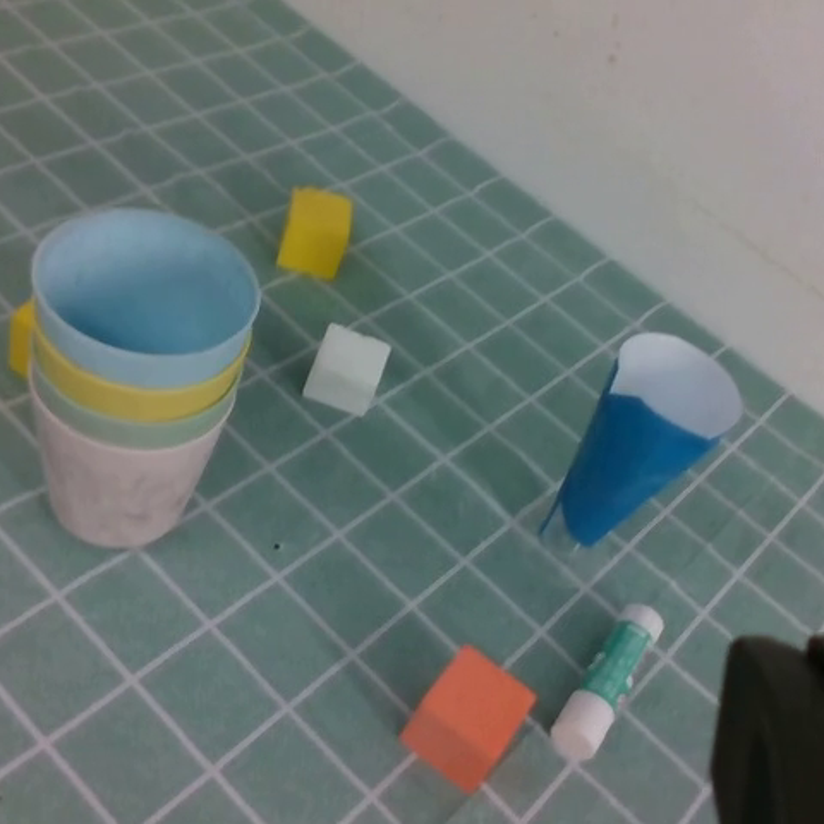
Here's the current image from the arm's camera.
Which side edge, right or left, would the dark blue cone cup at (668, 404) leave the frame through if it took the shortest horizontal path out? Right
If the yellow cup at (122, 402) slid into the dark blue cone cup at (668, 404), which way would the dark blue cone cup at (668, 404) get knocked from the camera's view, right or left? Right
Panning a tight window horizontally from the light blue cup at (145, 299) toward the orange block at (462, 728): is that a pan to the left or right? Right
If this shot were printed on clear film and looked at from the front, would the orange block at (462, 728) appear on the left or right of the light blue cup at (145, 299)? Right
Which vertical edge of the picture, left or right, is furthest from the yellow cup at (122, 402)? Right
